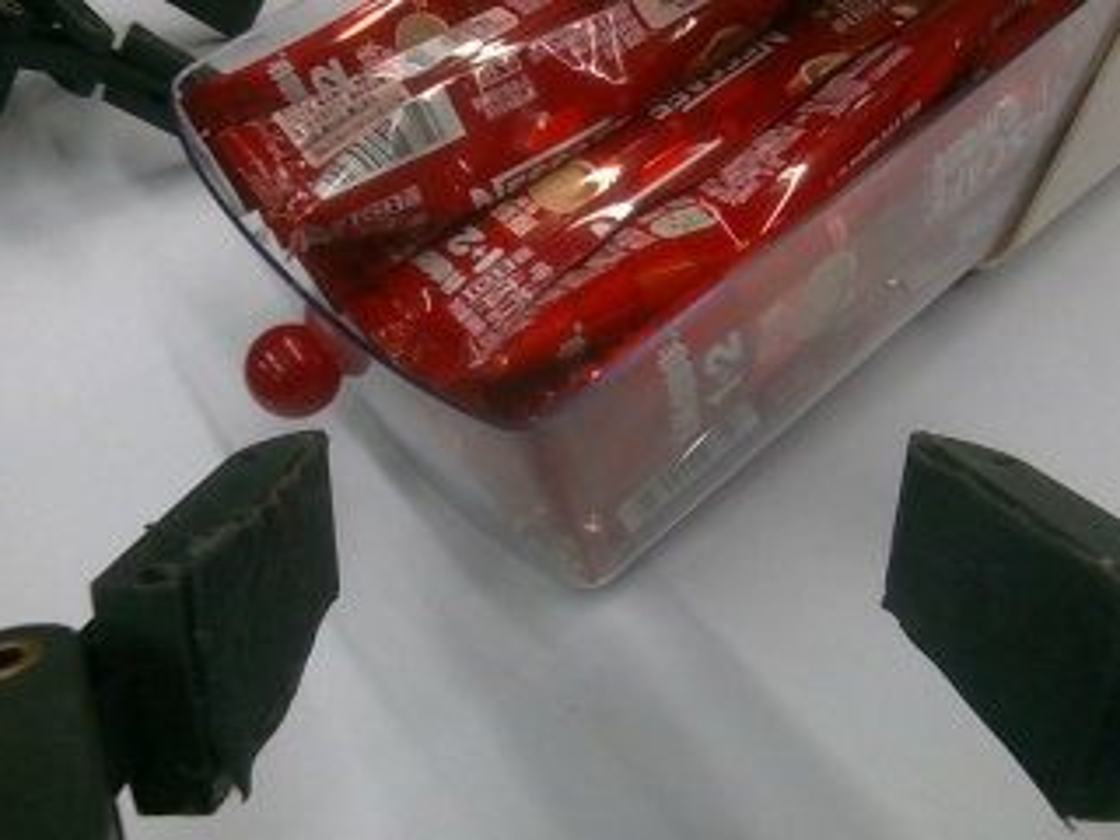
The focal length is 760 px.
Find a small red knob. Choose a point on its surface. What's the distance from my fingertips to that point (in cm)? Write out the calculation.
Where the fingertips would meet: at (601, 464), depth ≈ 11.2 cm
Small red knob: at (292, 369), depth ≈ 13.4 cm
Ahead = object depth − fingertip depth = 13.4 − 11.2 = 2.2 cm
Right of the fingertips ≈ -5.3 cm
Down from the fingertips ≈ -1.5 cm
Straight-line distance = √(ahead² + right² + down²) = √(2.2² + (-5.3)² + (-1.5)²) = 5.9 cm
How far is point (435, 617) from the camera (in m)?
0.14
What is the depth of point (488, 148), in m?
0.15
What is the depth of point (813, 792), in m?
0.12
